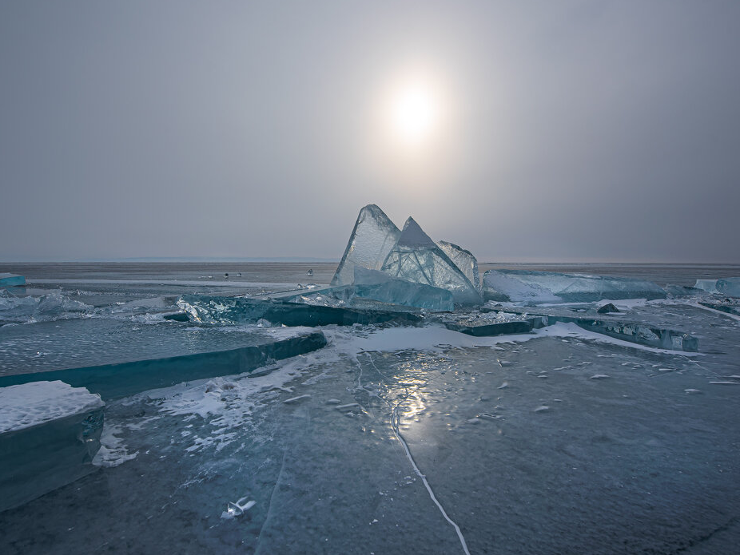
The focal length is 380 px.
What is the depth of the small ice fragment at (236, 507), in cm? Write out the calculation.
Endpoints: (220, 515), (256, 502)
Real size: about 8.4 cm
Apparent size = sqrt((256 - 220)^2 + (515 - 502)^2) = 38 px
Distance from the camera = focal length * real size / apparent size = 380 * 8.4 / 38 = 84.0 cm
